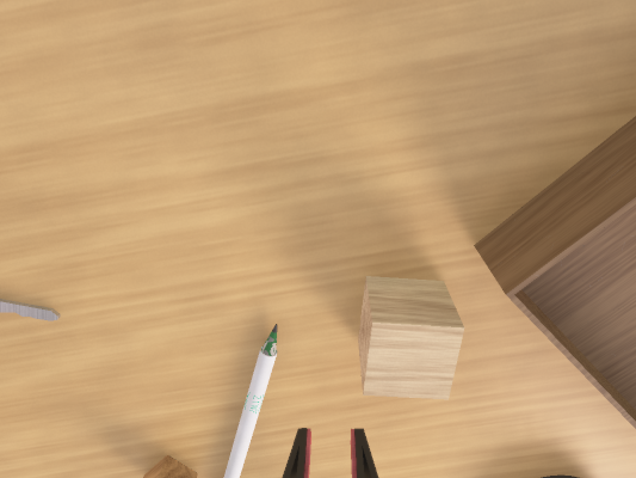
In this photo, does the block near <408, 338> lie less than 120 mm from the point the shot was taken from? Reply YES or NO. NO
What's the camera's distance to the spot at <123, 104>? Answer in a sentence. That's 182 mm.
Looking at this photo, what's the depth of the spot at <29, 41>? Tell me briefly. Looks like 173 mm.
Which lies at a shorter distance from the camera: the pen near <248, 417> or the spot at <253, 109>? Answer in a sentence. The closer one is the spot at <253, 109>.
